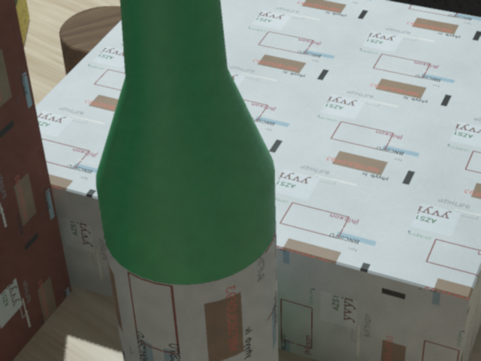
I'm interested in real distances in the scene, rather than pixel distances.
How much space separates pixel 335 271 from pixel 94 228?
0.116 meters

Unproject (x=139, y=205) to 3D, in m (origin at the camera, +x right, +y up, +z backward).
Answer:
(-0.032, -0.008, -0.322)

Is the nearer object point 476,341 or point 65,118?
point 476,341

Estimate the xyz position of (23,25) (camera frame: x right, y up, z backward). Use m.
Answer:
(-0.142, 0.101, -0.673)

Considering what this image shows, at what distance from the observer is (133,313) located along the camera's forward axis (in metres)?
0.356

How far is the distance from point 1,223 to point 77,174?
50 millimetres

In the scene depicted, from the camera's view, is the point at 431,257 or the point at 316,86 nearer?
the point at 431,257

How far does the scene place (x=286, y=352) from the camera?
46.3cm

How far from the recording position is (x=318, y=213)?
1.441 feet

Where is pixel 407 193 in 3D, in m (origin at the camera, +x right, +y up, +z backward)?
(0.073, -0.006, -0.447)

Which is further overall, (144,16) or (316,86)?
(316,86)

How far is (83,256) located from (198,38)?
20.9 cm

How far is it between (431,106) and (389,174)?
0.057 metres

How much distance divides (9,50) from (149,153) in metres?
0.114

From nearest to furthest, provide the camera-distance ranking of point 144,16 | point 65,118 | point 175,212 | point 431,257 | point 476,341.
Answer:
point 144,16 → point 175,212 → point 431,257 → point 476,341 → point 65,118

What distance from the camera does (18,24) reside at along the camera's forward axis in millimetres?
402

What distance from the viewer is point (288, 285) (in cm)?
43.6

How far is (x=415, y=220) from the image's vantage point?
0.434 m

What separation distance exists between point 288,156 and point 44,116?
0.123 metres

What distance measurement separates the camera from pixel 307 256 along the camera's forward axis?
42.0 cm

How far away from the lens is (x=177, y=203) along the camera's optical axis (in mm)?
318

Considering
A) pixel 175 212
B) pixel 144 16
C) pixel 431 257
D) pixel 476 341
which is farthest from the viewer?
pixel 476 341

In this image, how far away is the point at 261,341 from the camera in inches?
14.60
